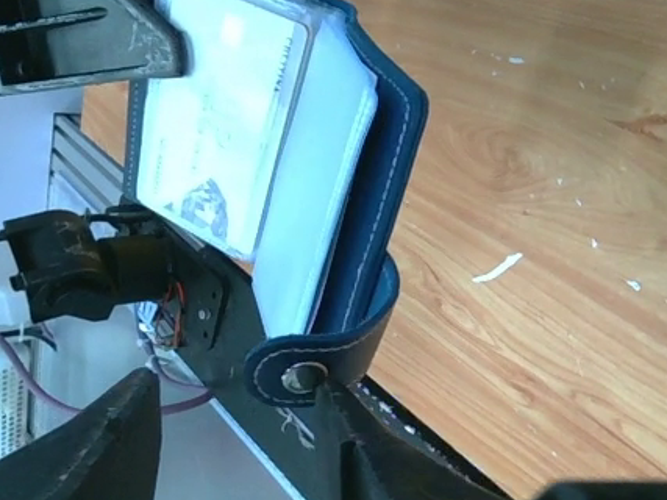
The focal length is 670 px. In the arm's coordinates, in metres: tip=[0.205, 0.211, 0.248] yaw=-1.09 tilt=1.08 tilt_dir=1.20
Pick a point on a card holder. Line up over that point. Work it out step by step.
Card holder: at (294, 361)
Spot straight below the gripper: (325, 365)
Offset right in the picture ≈ -0.002 m
Offset up in the picture ≈ 0.002 m
Picture right, in the arm's axes = (cos(yaw), sin(yaw)) = (cos(-1.09), sin(-1.09)) = (0.462, -0.887)
Picture up, in the arm's axes = (-sin(yaw), cos(yaw)) = (0.887, 0.462)
Move = offset right · picture right + offset up · picture up = -0.002 · (0.462, -0.887) + 0.002 · (0.887, 0.462) = (0.001, 0.003) m
Goal = tip + move = (0.205, 0.211) + (0.001, 0.003) = (0.206, 0.214) m
Distance to move = √(0.001² + 0.003²) = 0.003 m
Lined up before the move (within 0.02 m)? 0.003 < 0.02, so yes
